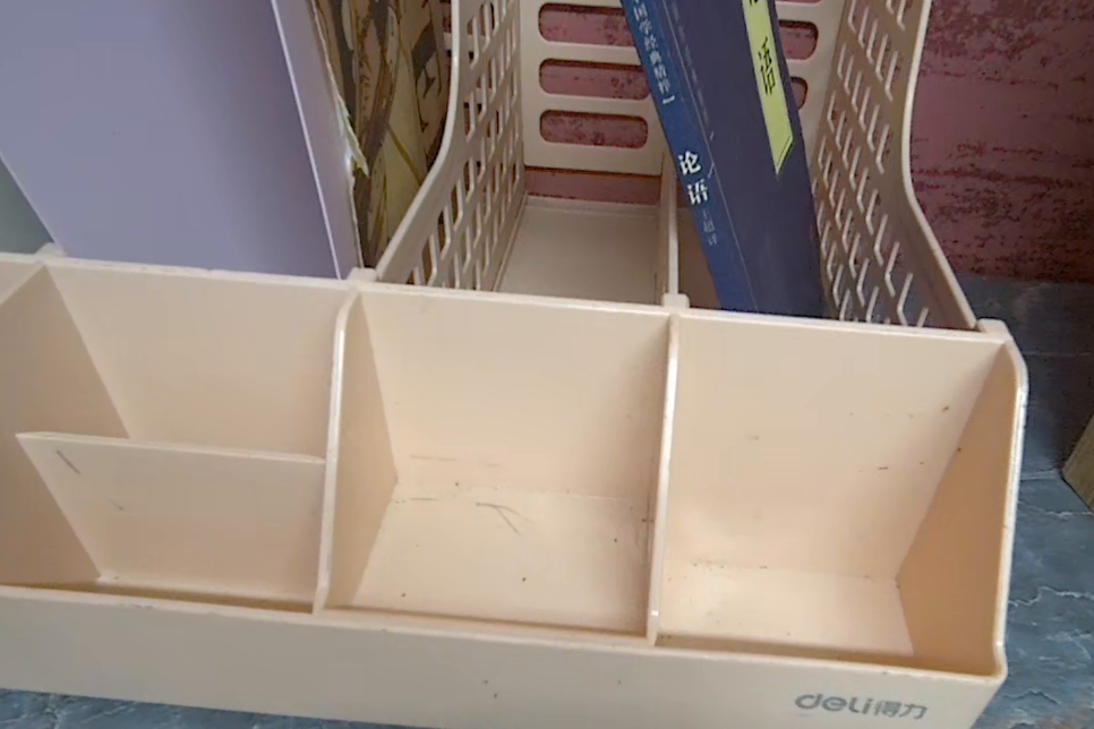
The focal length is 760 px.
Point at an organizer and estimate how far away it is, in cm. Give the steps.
Position in the image: (475, 666)
Endpoints: (251, 710), (290, 278)
Apparent size = sqrt((290 - 251)^2 + (710 - 278)^2) = 434 px
Real size: about 10.6 cm
Depth = focal length * real size / apparent size = 760 * 10.6 / 434 = 18.6 cm
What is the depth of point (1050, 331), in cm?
37.1
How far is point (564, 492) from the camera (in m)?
0.220
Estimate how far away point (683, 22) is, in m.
0.202
